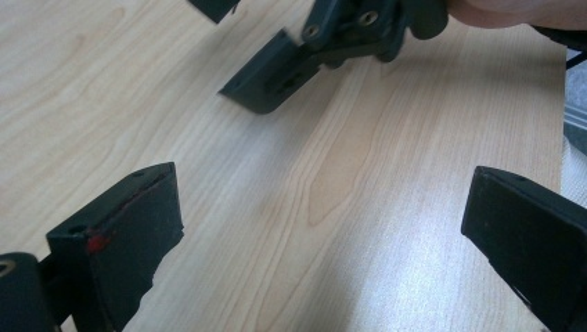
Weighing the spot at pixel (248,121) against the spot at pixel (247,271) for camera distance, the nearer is the spot at pixel (247,271).
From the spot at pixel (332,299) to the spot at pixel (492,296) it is 8.0 centimetres.
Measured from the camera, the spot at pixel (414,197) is 17.3 centimetres away.
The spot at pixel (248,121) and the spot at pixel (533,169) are 18.3 centimetres apart.
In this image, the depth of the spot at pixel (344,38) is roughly 11.1 centimetres.
